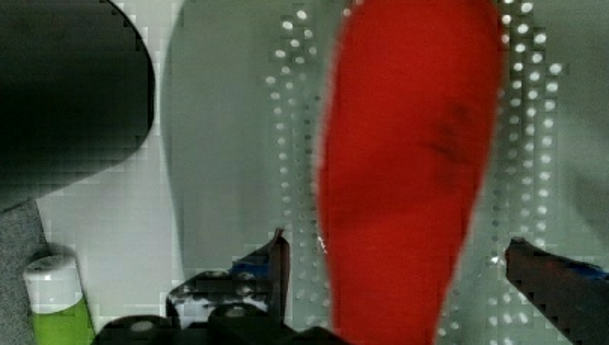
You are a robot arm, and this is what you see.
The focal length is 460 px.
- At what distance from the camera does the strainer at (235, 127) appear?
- 22.7 centimeters
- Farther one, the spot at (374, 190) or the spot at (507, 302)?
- the spot at (507, 302)
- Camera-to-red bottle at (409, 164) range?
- 19.4 centimeters
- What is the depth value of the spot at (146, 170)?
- 24.3 centimeters
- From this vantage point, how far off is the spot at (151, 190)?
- 24.5 centimeters
